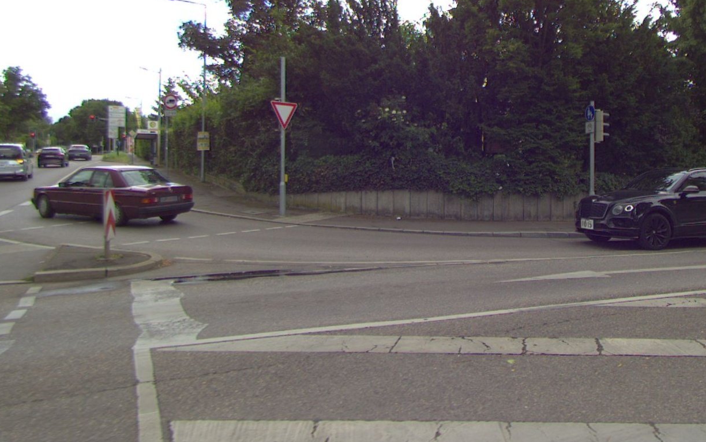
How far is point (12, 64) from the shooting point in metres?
84.2

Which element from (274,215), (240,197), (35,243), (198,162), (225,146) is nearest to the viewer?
(35,243)

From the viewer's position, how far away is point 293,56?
17603mm

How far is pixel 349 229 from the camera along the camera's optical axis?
1280 centimetres

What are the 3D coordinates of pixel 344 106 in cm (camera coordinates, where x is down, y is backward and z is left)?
(-333, -1709, 26)

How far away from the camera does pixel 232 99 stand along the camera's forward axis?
20.6 metres

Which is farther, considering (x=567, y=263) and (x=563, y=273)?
(x=567, y=263)

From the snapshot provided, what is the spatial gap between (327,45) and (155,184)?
21.2 feet

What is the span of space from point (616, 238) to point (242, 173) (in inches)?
508

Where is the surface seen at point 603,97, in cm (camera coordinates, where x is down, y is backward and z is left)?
(-363, -1657, -770)

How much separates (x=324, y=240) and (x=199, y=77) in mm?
25177

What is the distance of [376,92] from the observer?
16.9 metres

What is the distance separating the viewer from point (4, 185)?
2276cm

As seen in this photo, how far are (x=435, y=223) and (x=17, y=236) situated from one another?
8466 mm

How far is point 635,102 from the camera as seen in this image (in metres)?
17.4

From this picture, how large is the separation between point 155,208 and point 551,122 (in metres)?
11.1

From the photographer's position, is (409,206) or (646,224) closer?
(646,224)

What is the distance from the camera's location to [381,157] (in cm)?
1658

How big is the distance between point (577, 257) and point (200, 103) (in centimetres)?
2177

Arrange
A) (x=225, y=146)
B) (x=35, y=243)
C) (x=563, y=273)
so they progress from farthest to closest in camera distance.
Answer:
(x=225, y=146), (x=35, y=243), (x=563, y=273)

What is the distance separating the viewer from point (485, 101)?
1663 cm

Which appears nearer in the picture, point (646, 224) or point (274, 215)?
point (646, 224)

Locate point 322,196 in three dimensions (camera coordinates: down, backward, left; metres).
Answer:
(-0.72, -17.37, 0.88)
